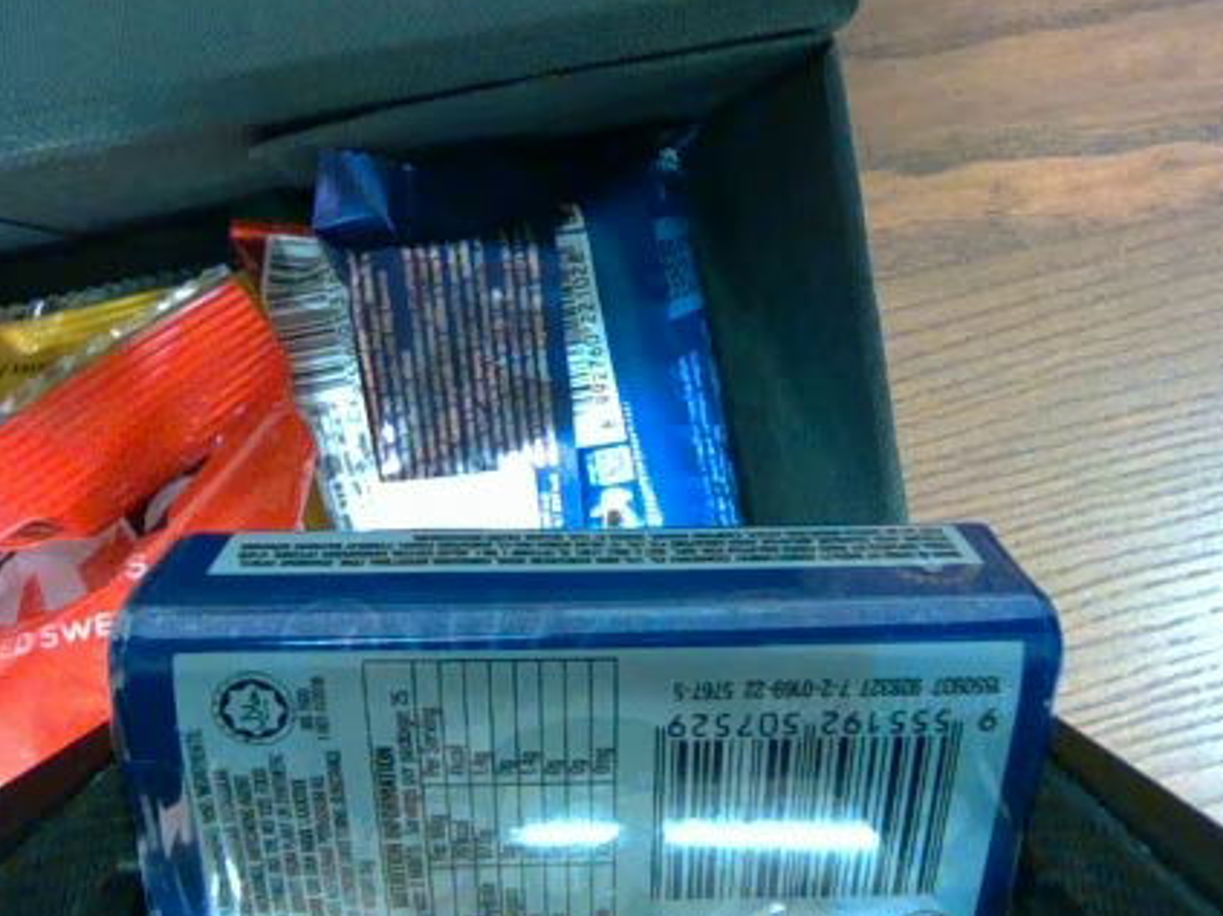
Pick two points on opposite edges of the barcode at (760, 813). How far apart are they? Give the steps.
Physical size ≈ 2.4 cm
Opposite edges: (656, 816), (945, 810)
Apparent size = √((945 − 656)² + (816 − 810)²) = 289 px
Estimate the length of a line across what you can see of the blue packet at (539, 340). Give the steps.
Physical size ≈ 6.2 cm
Opposite edges: (355, 342), (710, 339)
Apparent size = √((710 − 355)² + (342 − 339)²) = 355 px
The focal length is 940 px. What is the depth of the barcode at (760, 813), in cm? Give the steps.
Distance = focal length × physical size ÷ apparent size = 940 × 2.4 ÷ 289 = 7.8 cm
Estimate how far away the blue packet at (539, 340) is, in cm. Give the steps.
Distance = focal length × physical size ÷ apparent size = 940 × 6.2 ÷ 355 = 16.4 cm
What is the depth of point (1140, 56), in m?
0.22
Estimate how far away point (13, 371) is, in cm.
14.8
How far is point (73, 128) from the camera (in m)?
0.11
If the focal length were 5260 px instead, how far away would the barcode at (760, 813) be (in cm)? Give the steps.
Distance = focal length × physical size ÷ apparent size = 5260 × 2.4 ÷ 289 = 43.7 cm
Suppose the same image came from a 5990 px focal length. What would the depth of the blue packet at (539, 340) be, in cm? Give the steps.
Distance = focal length × physical size ÷ apparent size = 5990 × 6.2 ÷ 355 = 104.6 cm
